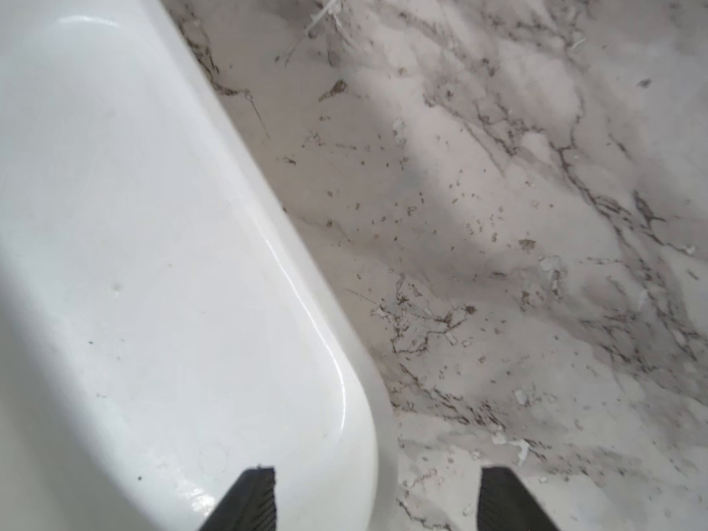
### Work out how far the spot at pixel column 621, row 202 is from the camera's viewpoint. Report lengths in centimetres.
17.8 centimetres

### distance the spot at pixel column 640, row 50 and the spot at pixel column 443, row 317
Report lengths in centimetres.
13.6 centimetres

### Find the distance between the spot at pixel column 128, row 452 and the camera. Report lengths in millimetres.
184 millimetres

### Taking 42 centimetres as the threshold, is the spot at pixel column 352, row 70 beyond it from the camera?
no

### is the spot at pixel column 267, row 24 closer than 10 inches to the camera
yes

